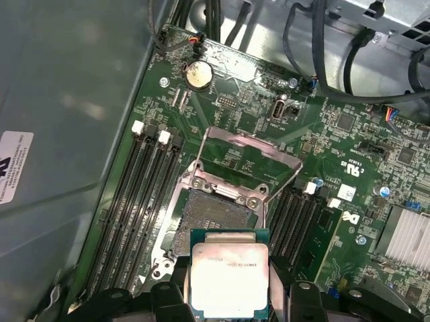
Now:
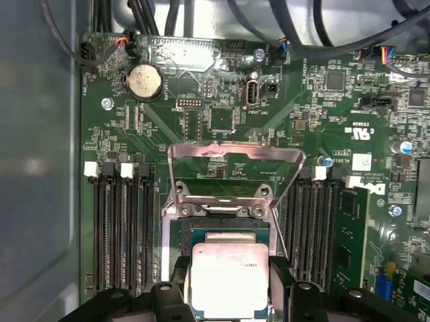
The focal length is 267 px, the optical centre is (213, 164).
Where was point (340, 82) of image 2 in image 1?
[349, 124]
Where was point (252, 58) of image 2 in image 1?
[286, 83]
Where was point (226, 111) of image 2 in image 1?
[253, 117]
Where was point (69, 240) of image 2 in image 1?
[101, 176]
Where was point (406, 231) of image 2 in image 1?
[364, 259]
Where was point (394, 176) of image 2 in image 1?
[369, 212]
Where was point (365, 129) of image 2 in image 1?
[357, 167]
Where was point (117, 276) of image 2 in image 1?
[125, 219]
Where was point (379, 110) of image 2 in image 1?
[373, 156]
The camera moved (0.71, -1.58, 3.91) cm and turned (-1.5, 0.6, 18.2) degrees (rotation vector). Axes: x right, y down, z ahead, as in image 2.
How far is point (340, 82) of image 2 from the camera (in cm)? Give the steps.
In image 1: (349, 124)
Lens distortion: small
Corrected for the turn = (349, 124) rotated by (1.5, -0.6, -18.2) degrees = (326, 77)
Parallax in x = 326 - 340 = -14 px
Pixels from centre = 326 - 213 = 113 px
Depth = (focal length · move right - pixels from centre · move ahead) / parallax = (267 · 0.71 - 113 · 3.91) / (-14) = (189.57 - 441.83) / (-14) = -252.26 / (-14) = 18.0 cm
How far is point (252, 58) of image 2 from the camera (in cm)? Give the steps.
In image 1: (286, 83)
Lens distortion: small
Corrected for the turn = (286, 83) rotated by (1.5, -0.6, -18.2) degrees = (253, 57)
Parallax in x = 253 - 252 = 1 px, too small to triangulate
Depth ≈ 17.2 cm
